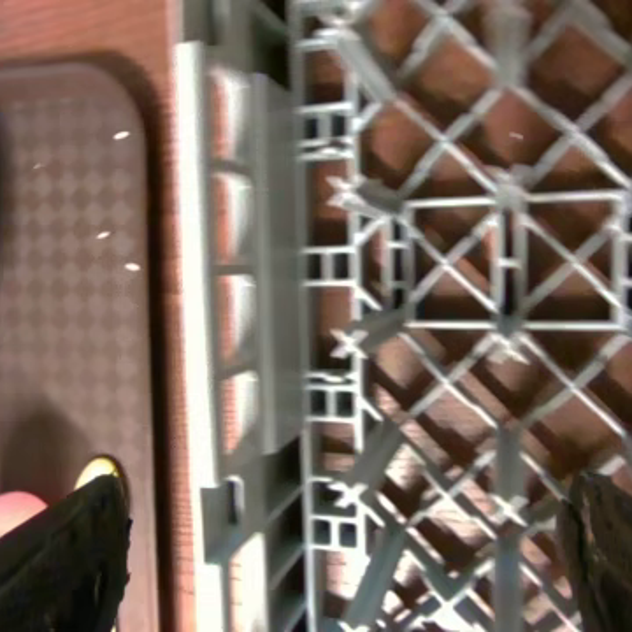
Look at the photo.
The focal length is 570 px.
how far do the fingers have to go forward to get to the brown tray near (30, 401)
Use centimeters. 22.4 cm
How much left-right adjustment before the fingers are lined up with the brown tray near (30, 401)? Use centimeters. left: 19.0 cm
